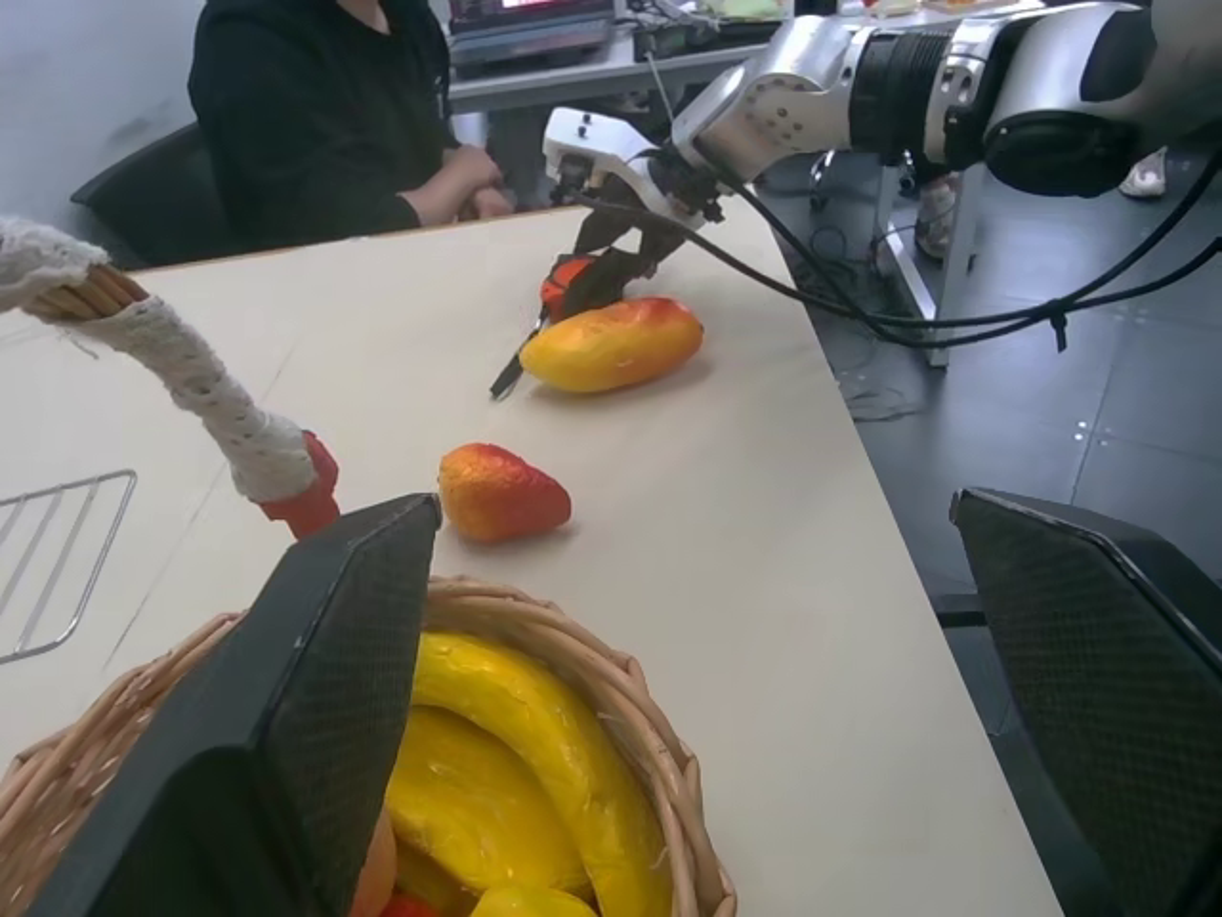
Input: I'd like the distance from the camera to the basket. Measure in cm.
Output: 21.5
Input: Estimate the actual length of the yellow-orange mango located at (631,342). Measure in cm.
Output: 11.2
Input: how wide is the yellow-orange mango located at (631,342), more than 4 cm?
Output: Yes.
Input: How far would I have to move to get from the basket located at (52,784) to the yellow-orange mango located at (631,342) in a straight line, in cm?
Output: 35.6
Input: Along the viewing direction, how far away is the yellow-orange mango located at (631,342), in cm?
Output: 47.7
